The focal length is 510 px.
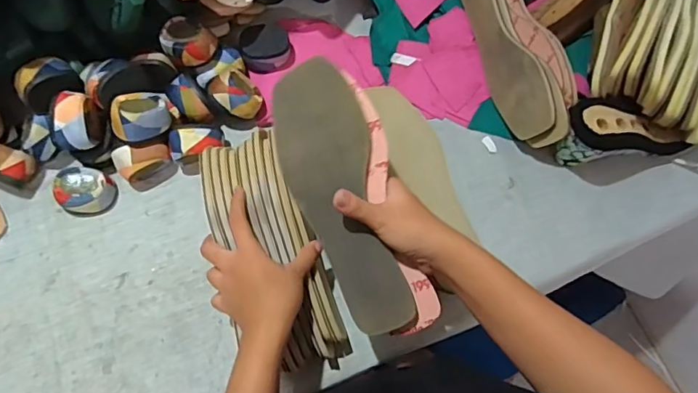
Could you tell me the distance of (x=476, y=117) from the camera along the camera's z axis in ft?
2.127

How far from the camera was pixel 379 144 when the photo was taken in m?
0.449

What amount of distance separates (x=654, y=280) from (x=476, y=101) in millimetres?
706

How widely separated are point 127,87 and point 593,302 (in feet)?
3.155

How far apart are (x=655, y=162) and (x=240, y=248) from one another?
510mm

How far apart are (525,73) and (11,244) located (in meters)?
0.618

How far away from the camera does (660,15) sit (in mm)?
547

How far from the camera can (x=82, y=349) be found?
54.3cm

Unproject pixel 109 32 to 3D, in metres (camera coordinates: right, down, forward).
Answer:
(-0.272, -0.186, 0.579)

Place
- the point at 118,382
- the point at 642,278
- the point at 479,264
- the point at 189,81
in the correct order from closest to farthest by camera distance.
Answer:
1. the point at 479,264
2. the point at 118,382
3. the point at 189,81
4. the point at 642,278

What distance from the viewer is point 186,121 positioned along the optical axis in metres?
0.613

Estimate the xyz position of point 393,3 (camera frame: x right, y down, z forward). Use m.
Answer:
(0.058, -0.251, 0.667)

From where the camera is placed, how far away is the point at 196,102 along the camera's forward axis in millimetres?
596

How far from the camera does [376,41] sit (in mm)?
666

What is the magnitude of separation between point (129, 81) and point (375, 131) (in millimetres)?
303

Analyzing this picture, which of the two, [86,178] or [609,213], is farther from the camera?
[609,213]

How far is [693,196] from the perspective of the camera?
64.6 centimetres

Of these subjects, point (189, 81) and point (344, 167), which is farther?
point (189, 81)

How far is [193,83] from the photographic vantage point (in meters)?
0.609

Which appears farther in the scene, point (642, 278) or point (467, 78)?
point (642, 278)

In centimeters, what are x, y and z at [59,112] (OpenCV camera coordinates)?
(-30.7, -8.9, 54.0)

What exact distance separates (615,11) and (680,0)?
0.064 meters

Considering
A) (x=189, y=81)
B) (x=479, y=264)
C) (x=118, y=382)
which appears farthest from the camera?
(x=189, y=81)
